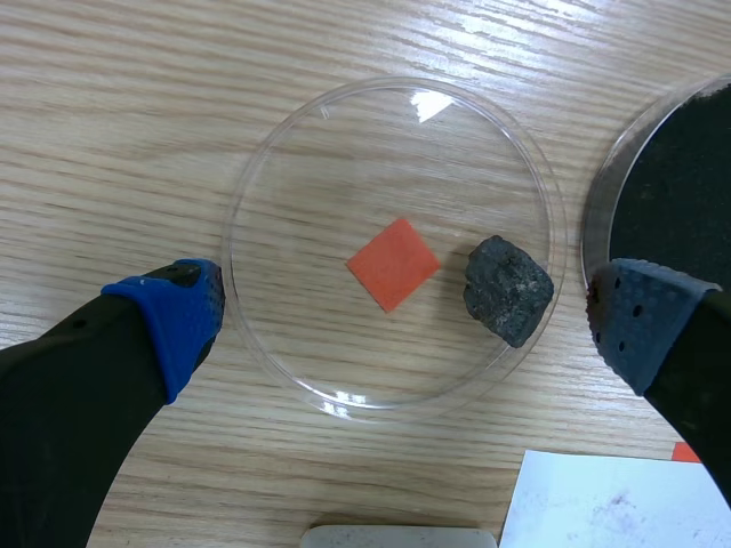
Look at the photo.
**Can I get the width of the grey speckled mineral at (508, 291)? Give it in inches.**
1.0 in

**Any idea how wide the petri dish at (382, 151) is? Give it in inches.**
4.0 in

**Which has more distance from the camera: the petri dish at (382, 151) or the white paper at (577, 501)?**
the white paper

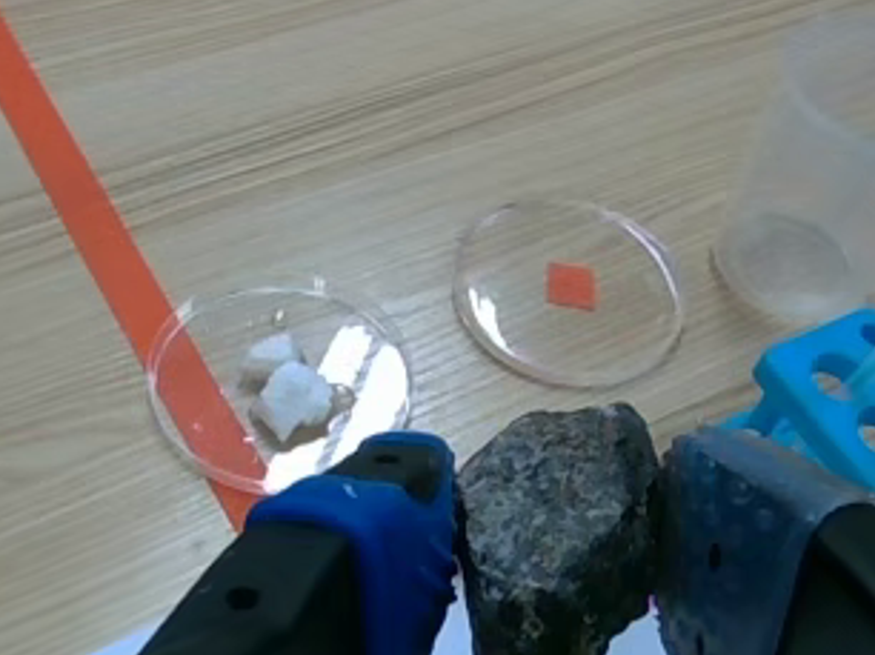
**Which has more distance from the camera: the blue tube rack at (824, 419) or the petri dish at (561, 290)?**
the petri dish

